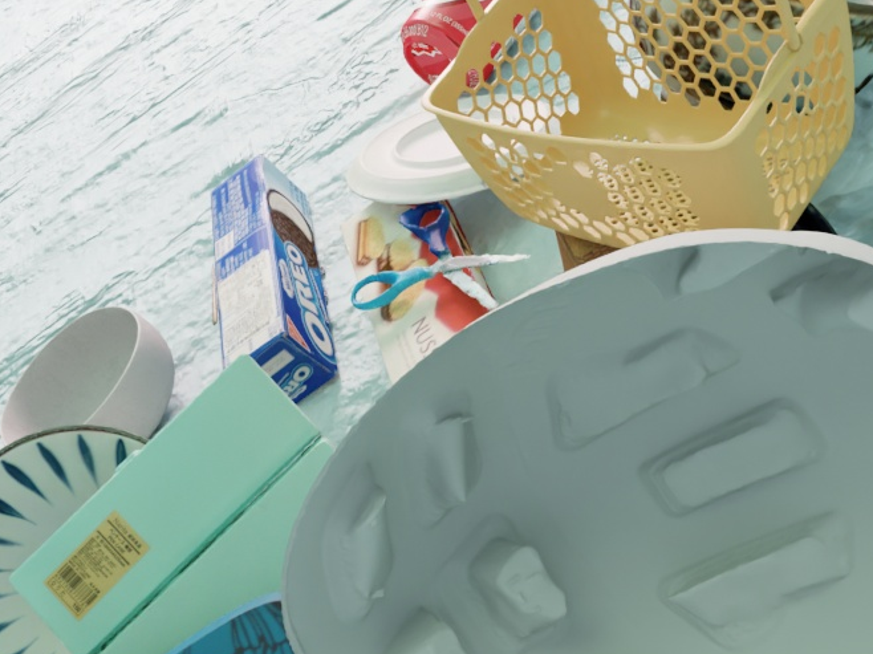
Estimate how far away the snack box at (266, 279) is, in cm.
87.1
